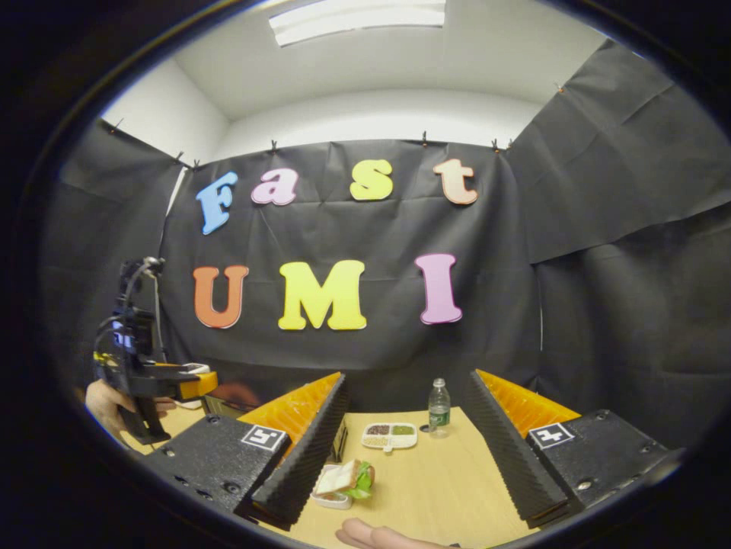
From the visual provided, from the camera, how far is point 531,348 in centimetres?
89.7

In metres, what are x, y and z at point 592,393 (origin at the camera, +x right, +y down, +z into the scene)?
(0.774, 0.482, 0.481)

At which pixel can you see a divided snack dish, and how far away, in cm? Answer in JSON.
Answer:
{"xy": [389, 435], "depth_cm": 64.3}

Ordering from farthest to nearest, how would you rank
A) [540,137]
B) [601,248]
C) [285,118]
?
[285,118] > [540,137] > [601,248]

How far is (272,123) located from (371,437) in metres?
2.133

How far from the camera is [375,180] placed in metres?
1.147

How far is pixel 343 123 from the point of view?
1320 millimetres

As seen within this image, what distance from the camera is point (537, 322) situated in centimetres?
90.9

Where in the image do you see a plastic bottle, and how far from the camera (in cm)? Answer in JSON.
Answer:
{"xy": [438, 408], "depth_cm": 61.4}

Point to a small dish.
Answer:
[333,502]

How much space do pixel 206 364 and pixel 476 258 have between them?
144.9 cm

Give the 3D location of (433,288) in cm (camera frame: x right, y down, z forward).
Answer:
(28.7, 6.8, 101.1)

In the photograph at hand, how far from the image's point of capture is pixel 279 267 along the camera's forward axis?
107.6 centimetres

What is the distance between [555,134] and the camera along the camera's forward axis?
2.080 ft

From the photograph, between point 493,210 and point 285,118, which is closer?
point 493,210

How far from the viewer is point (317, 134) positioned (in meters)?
1.295

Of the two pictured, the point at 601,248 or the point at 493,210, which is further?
the point at 493,210

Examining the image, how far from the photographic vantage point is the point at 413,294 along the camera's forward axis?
1016 millimetres

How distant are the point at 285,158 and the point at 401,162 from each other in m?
0.646

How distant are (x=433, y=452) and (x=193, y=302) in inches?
50.41
